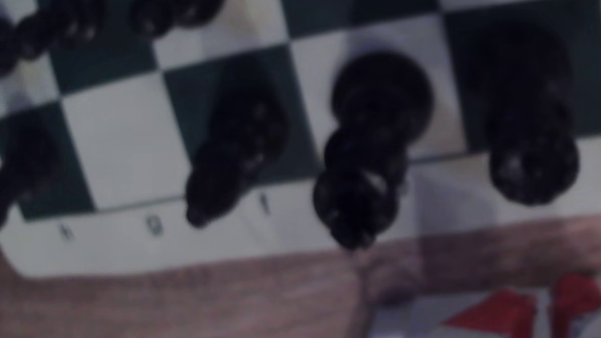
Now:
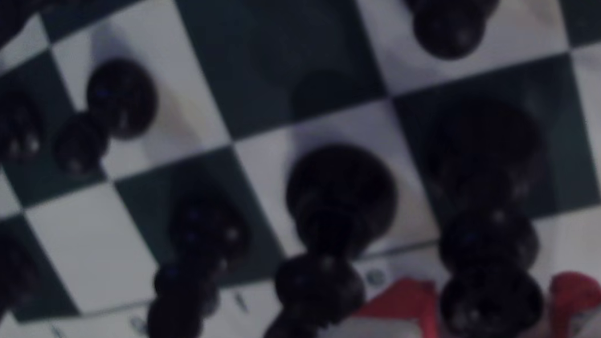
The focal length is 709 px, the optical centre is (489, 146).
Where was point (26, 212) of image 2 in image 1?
[63, 99]
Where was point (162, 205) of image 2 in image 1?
[207, 97]
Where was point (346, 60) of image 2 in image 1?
out of view
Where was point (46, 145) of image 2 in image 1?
[102, 33]
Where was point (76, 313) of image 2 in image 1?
[91, 209]
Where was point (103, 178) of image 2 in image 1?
[153, 67]
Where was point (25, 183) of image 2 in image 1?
[69, 70]
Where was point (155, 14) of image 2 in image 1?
out of view
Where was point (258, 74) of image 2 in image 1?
out of view
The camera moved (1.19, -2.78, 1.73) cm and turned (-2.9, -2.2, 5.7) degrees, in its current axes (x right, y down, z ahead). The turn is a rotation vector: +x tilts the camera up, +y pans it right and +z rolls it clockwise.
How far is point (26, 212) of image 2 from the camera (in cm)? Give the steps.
Same point in image 1: (63, 99)
Lens distortion: too large to triangulate
Estimated depth ≈ 15.1 cm
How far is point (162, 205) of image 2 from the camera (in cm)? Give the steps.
Same point in image 1: (207, 97)
Lens distortion: too large to triangulate
Estimated depth ≈ 15.2 cm
